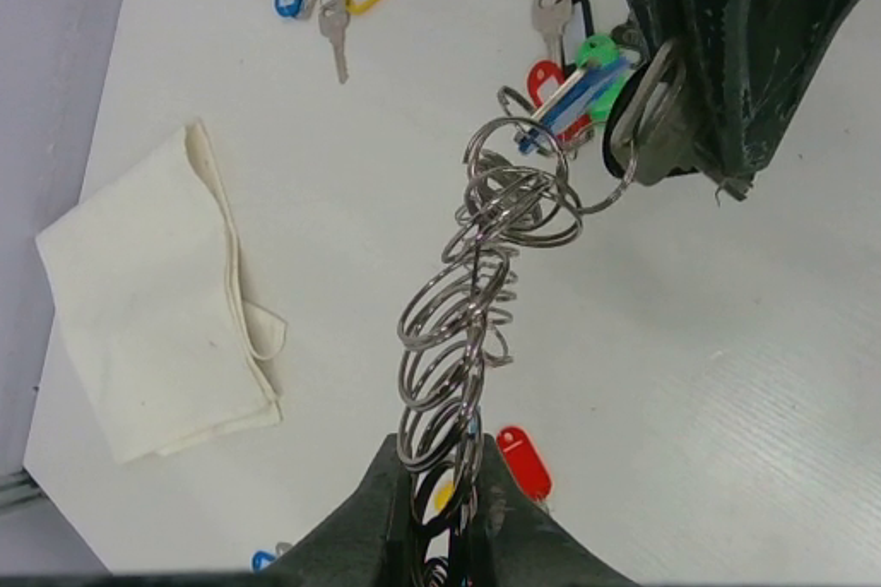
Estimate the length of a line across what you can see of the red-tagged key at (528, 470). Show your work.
True span ≈ 4.8 cm
Endpoints: (506, 429), (543, 498)
Span in the image = sqrt((543 - 506)^2 + (498 - 429)^2) = 78 px
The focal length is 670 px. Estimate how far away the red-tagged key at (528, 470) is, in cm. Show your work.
Depth = focal length * true span / span in the image = 670 * 4.8 / 78 = 41.2 cm
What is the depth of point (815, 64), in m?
0.12
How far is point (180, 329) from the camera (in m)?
0.55
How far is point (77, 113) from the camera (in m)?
0.59
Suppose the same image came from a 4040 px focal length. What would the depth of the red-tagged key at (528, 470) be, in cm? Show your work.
Depth = focal length * true span / span in the image = 4040 * 4.8 / 78 = 248.6 cm
